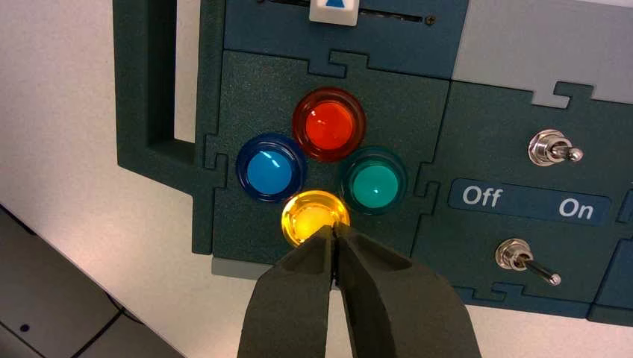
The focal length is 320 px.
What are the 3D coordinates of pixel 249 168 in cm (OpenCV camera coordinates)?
(-2.7, -0.5, 13.8)

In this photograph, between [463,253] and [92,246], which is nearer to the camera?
[463,253]

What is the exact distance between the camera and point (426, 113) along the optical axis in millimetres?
139

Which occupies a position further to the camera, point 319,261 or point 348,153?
point 348,153

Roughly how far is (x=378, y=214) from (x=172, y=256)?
187 millimetres

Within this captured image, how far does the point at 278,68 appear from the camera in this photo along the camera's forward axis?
0.135m

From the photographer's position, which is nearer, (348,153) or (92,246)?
(348,153)

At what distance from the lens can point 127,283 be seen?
0.872 ft

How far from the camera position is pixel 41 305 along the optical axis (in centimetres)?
40.4

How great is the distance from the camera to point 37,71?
8.73 inches

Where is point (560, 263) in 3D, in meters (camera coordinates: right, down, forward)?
(0.123, 0.041, 0.156)

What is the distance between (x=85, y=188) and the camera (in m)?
0.244

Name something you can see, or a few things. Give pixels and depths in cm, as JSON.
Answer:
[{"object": "yellow button", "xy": [312, 215], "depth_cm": 14.5}]

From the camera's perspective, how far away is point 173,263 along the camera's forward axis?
0.851 feet

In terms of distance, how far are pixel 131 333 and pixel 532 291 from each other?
19.04 inches

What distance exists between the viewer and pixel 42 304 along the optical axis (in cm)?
40.6

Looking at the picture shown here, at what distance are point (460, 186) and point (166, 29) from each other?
6.10 inches

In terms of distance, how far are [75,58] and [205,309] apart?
0.708 ft
